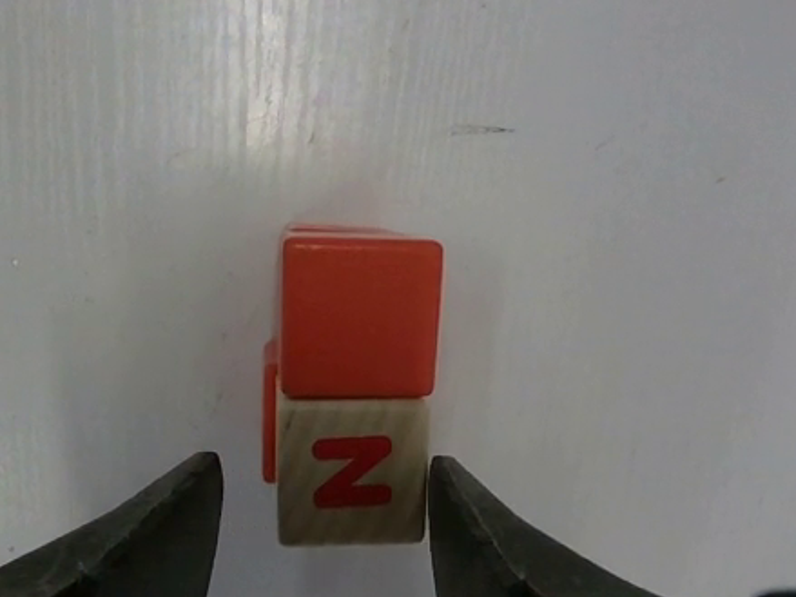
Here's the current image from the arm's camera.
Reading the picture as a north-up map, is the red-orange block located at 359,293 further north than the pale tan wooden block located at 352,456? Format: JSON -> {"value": "yes"}
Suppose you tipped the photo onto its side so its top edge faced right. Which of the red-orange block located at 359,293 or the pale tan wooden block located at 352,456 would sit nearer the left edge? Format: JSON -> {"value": "the pale tan wooden block"}
